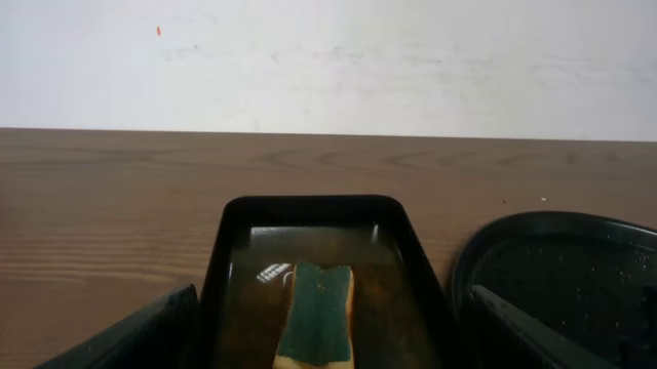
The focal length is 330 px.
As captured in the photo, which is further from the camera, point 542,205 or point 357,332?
point 542,205

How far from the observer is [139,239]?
0.34 m

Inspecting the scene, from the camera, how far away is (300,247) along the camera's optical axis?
34.4 centimetres

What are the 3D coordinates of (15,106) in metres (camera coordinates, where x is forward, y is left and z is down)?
(0.532, 0.509, -0.127)

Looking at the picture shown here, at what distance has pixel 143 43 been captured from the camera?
1.636ft

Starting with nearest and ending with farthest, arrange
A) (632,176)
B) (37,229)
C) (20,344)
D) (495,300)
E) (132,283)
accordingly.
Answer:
1. (495,300)
2. (20,344)
3. (132,283)
4. (37,229)
5. (632,176)

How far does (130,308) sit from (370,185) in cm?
30.6

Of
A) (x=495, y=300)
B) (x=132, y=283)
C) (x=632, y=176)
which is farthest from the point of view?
(x=632, y=176)

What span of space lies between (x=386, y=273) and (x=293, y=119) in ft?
1.13

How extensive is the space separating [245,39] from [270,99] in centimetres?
9.9

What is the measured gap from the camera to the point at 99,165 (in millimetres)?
464

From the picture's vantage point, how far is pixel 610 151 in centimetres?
61.6

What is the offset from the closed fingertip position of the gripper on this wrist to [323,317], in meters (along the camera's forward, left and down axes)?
(0.155, 0.005, 0.066)

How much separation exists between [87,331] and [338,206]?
24.1 cm

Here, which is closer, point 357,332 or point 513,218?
point 357,332

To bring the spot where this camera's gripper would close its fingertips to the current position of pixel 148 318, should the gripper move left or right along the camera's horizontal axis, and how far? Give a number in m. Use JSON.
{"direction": "left", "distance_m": 0.038}

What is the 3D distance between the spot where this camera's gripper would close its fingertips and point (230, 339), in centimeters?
19.3

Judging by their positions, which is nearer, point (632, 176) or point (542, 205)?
point (542, 205)

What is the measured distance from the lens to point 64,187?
41.6 cm

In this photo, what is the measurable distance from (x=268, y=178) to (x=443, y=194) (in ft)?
0.79

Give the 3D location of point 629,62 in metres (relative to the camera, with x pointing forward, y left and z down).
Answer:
(0.576, -0.520, -0.215)

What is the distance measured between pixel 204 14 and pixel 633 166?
74.2cm

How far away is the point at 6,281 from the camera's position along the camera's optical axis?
28.9 cm

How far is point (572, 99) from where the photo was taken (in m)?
0.60

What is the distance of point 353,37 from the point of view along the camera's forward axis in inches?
20.31

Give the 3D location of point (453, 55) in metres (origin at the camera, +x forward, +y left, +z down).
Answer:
(0.543, -0.199, -0.212)

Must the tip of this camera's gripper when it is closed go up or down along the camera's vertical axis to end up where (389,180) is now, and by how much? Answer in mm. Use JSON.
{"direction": "up", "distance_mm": 39}
